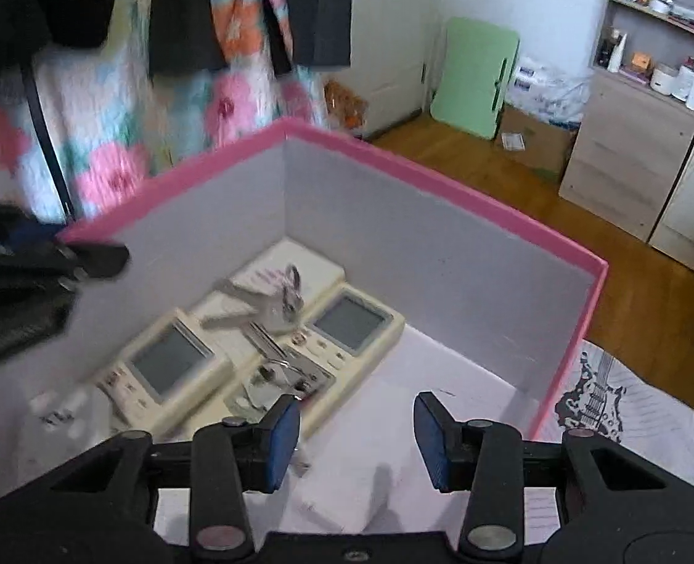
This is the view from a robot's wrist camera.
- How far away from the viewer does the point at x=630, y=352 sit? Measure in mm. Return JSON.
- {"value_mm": 1248}
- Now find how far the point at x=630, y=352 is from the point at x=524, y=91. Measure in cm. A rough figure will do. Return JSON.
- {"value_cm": 124}
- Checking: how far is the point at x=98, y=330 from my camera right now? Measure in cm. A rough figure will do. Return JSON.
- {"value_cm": 22}
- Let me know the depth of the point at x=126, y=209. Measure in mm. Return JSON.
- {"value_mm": 206}
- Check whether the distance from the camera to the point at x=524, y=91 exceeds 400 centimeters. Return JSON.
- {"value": false}
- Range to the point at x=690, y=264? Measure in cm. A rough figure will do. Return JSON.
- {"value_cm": 154}
